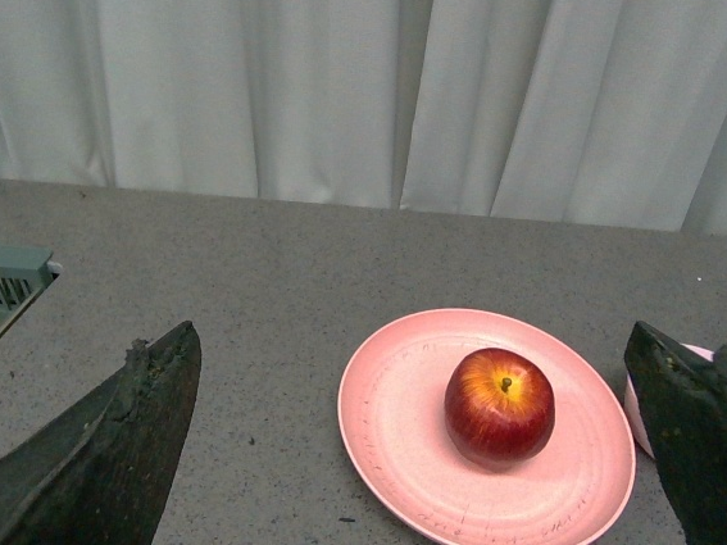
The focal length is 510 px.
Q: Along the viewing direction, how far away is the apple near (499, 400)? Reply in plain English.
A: The apple near (499, 400) appears at a camera distance of 34.8 cm.
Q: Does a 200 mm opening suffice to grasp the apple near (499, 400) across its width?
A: Yes.
